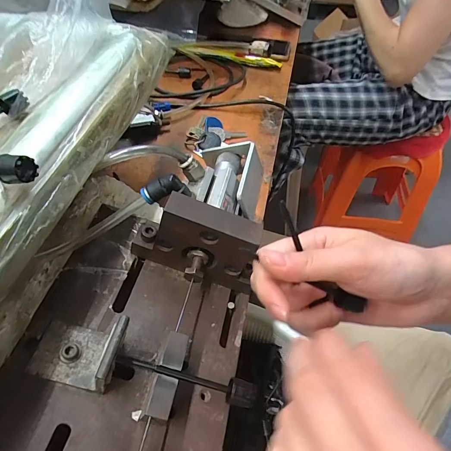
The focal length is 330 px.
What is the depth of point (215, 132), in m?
0.446
